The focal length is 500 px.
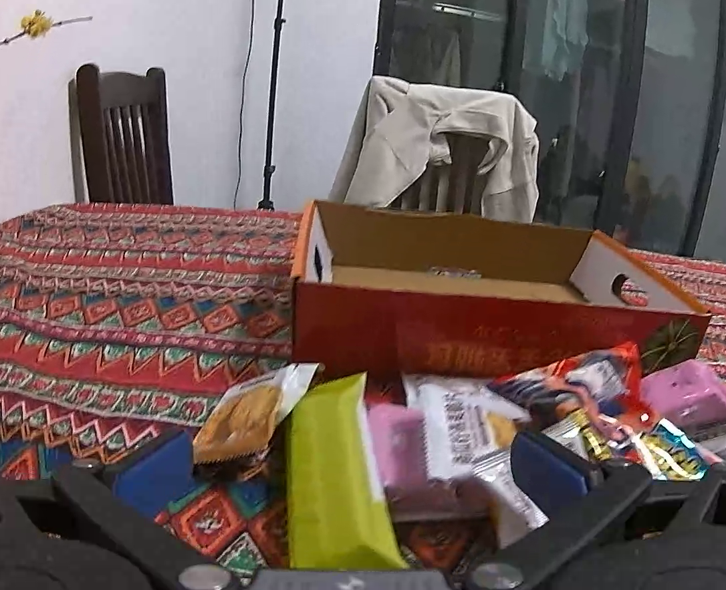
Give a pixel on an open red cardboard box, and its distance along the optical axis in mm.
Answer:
[492, 326], 319 mm

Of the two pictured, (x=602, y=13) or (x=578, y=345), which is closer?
(x=578, y=345)

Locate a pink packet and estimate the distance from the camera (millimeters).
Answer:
(686, 393), 293 millimeters

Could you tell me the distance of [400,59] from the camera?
2040 millimetres

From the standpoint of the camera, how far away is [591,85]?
2.161 meters

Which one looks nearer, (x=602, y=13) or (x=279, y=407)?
(x=279, y=407)

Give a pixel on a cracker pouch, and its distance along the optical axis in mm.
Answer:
(251,413), 247 mm

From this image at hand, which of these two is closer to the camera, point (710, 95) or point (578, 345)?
point (578, 345)

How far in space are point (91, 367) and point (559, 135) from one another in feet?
8.214

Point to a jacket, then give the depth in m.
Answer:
[438,152], 1.336 m

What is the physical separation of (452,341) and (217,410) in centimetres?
15.5

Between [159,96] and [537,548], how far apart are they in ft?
4.016

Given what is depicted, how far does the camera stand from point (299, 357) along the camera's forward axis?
324 mm

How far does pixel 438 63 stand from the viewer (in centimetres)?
205.1

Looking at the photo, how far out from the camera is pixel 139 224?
2.018ft

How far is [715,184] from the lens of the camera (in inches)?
85.14

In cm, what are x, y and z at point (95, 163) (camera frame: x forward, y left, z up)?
(77.8, 47.3, 23.8)

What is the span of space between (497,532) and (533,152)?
4.298 ft

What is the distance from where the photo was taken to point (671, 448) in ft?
0.714

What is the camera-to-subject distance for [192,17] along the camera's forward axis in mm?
1215

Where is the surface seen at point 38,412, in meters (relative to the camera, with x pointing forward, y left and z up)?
(0.250, 0.196, -0.070)

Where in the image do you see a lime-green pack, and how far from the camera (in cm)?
(335,474), 21.0 cm

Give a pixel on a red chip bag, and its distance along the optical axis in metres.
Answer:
(579,380), 0.250 metres
